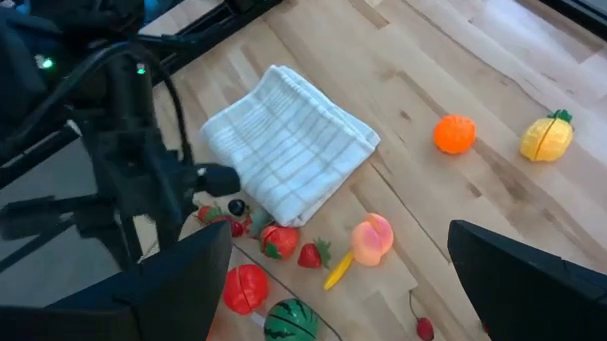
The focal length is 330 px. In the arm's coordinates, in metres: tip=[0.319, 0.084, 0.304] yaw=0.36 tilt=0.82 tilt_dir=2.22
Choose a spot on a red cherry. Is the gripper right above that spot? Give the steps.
Red cherry: at (425, 326)
Where the gripper would land: (404, 296)
Offset right in the picture ~ 0.020 m
Offset up in the picture ~ -0.033 m
Picture right, in the arm's axes = (cos(yaw), sin(yaw)) = (cos(0.36), sin(0.36)) = (0.936, 0.352)
Picture up, in the arm's axes = (-sin(yaw), cos(yaw)) = (-0.352, 0.936)
Move = offset right * picture right + offset up * picture up = 0.020 * (0.936, 0.352) + (-0.033) * (-0.352, 0.936) = (0.030, -0.024) m
New position = tip + move = (0.319, 0.084) + (0.030, -0.024) = (0.349, 0.060) m
Length of the move = sqrt(0.030**2 + (-0.024)**2) = 0.038 m
Lined up (within 0.02 m)? 0.038 >= 0.02, so no
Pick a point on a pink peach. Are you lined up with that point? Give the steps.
Pink peach: at (372, 235)
Where the gripper would land: (404, 296)
Offset right in the picture ~ -0.029 m
Offset up in the picture ~ 0.065 m
Picture right, in the arm's axes = (cos(yaw), sin(yaw)) = (cos(0.36), sin(0.36)) = (0.936, 0.352)
Picture up, in the arm's axes = (-sin(yaw), cos(yaw)) = (-0.352, 0.936)
Move = offset right * picture right + offset up * picture up = -0.029 * (0.936, 0.352) + 0.065 * (-0.352, 0.936) = (-0.050, 0.051) m
New position = tip + move = (0.319, 0.084) + (-0.050, 0.051) = (0.269, 0.135) m
Length of the move = sqrt((-0.050)**2 + 0.051**2) = 0.071 m
Lined up (within 0.02 m)? 0.071 >= 0.02, so no
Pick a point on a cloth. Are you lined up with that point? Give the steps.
Cloth: at (294, 143)
Where the gripper would land: (404, 296)
Offset right in the picture ~ -0.135 m
Offset up in the picture ~ 0.211 m
Picture right, in the arm's axes = (cos(yaw), sin(yaw)) = (cos(0.36), sin(0.36)) = (0.936, 0.352)
Picture up, in the arm's axes = (-sin(yaw), cos(yaw)) = (-0.352, 0.936)
Move = offset right * picture right + offset up * picture up = -0.135 * (0.936, 0.352) + 0.211 * (-0.352, 0.936) = (-0.201, 0.150) m
New position = tip + move = (0.319, 0.084) + (-0.201, 0.150) = (0.118, 0.234) m
Length of the move = sqrt((-0.201)**2 + 0.150**2) = 0.251 m
Lined up (within 0.02 m)? 0.251 >= 0.02, so no
